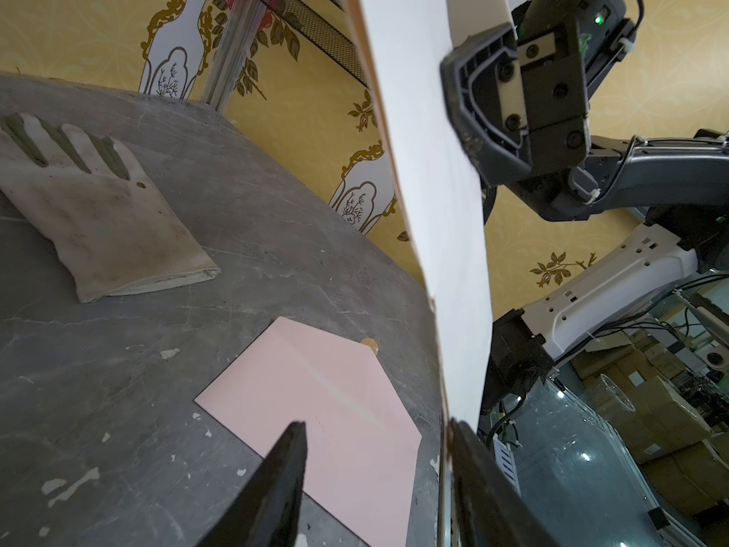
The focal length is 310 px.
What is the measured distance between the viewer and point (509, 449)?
45.6cm

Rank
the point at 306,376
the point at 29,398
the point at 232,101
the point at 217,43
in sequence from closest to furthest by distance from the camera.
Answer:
the point at 29,398
the point at 306,376
the point at 217,43
the point at 232,101

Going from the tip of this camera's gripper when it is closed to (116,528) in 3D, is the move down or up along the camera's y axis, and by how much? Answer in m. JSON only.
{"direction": "down", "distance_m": 0.093}

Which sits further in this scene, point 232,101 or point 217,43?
point 232,101

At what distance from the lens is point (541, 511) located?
409 millimetres

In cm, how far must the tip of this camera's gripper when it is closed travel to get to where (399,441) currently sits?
29.2

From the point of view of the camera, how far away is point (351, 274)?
1.822 feet

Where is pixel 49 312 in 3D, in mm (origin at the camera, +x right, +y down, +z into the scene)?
(-241, 28, 242)

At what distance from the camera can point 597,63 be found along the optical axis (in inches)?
6.95

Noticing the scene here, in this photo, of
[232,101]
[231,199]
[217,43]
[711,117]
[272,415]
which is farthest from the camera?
[232,101]

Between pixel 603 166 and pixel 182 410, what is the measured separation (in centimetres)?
38.9

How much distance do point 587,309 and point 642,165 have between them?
18.4 centimetres

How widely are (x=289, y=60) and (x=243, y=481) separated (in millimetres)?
766

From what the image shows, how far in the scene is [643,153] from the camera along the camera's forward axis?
0.251 m

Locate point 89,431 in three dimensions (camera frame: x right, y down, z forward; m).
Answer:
(-0.181, 0.098, 0.209)

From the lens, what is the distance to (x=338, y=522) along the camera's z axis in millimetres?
259

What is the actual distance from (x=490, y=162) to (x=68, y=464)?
288 millimetres

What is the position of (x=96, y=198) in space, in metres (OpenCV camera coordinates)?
(-0.279, -0.073, 0.324)

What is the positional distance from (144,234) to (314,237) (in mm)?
273

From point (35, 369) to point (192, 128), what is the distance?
0.494 meters

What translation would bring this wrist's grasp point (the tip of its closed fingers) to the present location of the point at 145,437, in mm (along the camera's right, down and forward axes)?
(-158, 61, 127)

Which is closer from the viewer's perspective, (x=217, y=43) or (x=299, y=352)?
(x=299, y=352)

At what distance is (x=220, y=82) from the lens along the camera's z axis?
71.8cm

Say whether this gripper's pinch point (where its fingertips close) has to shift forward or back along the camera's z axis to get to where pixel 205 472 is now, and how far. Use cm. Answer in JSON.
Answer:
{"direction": "forward", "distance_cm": 13.4}

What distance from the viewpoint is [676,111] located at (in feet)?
1.808

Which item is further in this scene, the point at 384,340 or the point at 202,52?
the point at 202,52

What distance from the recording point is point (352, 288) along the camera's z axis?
20.70 inches
